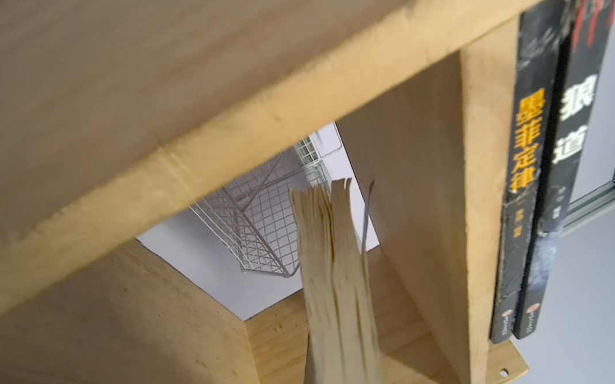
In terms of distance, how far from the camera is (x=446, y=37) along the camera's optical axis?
0.08 meters

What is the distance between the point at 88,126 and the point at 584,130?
0.470 feet

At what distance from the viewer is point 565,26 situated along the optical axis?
98 mm

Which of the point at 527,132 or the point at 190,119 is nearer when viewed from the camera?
the point at 190,119

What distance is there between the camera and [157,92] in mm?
91

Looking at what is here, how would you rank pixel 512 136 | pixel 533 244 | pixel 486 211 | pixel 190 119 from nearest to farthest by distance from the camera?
pixel 190 119 < pixel 512 136 < pixel 486 211 < pixel 533 244

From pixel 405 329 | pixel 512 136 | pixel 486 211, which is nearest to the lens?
pixel 512 136

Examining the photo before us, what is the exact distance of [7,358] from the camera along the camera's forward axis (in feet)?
0.60

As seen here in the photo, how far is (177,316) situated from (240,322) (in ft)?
0.47

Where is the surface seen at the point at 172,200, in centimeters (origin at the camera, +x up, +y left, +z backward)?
(-0.2, 2.9, -8.6)

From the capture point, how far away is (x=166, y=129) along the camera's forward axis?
0.268 ft

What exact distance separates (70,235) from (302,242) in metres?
0.05

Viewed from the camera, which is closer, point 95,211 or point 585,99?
point 95,211

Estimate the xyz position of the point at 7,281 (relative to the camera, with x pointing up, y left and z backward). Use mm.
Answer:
(-18, 63, -85)

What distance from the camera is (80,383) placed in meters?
0.21

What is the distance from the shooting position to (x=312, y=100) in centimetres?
8.2

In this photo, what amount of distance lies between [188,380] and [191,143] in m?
0.28

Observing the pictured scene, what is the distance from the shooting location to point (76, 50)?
121 millimetres

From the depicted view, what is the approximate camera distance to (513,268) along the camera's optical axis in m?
0.17

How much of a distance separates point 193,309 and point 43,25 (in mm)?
290

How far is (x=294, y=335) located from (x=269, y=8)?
0.41 meters

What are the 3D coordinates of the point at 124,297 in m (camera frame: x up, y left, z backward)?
(-0.075, 0.135, -0.292)
